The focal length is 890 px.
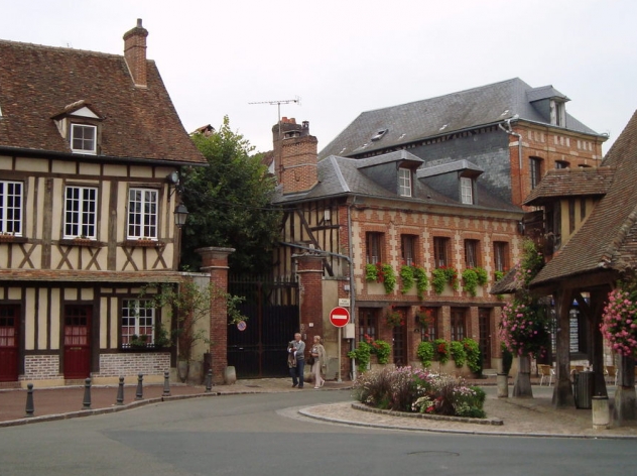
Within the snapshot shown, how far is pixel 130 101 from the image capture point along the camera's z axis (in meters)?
25.2

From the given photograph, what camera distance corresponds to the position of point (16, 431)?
13.6 meters

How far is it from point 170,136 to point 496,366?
46.5 ft

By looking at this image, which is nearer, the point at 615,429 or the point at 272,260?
the point at 615,429

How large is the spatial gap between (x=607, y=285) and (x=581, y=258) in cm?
154

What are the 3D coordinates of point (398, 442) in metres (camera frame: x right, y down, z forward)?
(1.08, 2.76, 12.03)

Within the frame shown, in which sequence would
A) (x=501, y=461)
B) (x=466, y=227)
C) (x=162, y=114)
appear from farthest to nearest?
(x=466, y=227) > (x=162, y=114) > (x=501, y=461)

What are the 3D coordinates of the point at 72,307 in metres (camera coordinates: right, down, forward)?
(-6.27, 1.76, 22.57)

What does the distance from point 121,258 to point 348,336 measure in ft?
23.2

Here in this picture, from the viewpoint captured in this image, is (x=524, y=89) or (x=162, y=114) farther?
(x=524, y=89)

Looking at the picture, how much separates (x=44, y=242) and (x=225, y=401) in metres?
6.50

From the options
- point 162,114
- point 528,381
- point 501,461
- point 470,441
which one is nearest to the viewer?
point 501,461

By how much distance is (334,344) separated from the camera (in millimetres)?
26352

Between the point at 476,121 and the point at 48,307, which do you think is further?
the point at 476,121

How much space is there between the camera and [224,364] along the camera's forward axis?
23713mm

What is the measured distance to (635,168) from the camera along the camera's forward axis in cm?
1624

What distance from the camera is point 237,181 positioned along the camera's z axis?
28782 mm

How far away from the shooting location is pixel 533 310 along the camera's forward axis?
740 inches

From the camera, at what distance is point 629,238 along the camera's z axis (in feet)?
45.7

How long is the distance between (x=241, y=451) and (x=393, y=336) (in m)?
17.8

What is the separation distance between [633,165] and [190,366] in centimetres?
1245

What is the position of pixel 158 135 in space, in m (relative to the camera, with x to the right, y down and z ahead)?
(-4.39, -2.81, 24.41)

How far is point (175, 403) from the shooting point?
18.6 meters
